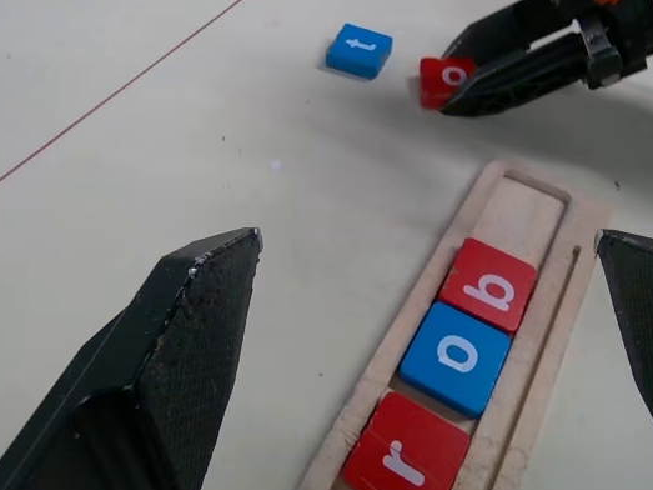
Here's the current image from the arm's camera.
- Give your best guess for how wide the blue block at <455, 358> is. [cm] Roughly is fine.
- Approx. 3cm
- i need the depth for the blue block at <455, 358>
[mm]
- Approx. 170mm
